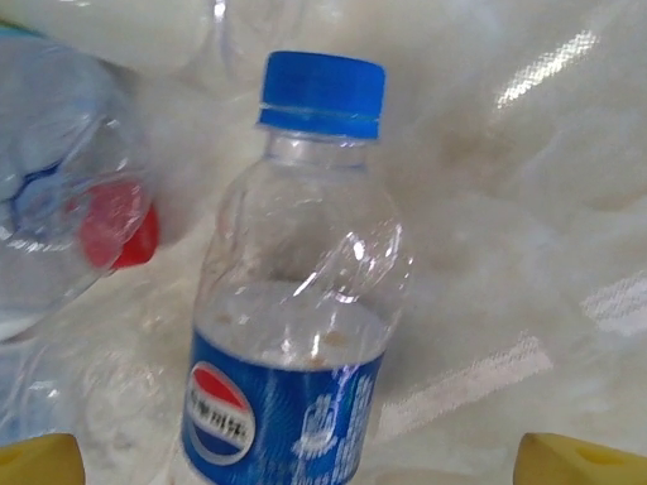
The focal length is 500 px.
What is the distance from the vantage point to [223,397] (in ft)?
0.397

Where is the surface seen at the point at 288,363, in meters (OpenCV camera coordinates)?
(-0.008, 0.028, 0.116)

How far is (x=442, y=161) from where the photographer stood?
155 millimetres

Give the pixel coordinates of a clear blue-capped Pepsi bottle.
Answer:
[290, 379]

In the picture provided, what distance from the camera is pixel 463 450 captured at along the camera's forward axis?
17.5 cm

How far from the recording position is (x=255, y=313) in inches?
4.53

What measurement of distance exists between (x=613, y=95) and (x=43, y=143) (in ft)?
0.488

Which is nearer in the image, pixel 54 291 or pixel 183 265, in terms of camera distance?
pixel 54 291

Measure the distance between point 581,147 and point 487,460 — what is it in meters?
0.109

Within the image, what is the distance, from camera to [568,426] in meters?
0.165

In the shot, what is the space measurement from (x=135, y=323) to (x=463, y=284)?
124mm

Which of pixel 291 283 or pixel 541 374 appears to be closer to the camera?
pixel 291 283

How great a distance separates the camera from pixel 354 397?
0.413 feet

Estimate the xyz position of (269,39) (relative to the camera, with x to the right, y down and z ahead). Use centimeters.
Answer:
(-1.7, -6.3, 15.7)

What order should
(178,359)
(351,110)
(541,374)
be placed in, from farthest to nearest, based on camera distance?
(178,359), (541,374), (351,110)

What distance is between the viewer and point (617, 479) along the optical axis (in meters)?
0.072

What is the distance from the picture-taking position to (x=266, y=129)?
0.396 feet

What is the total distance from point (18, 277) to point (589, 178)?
15.7cm
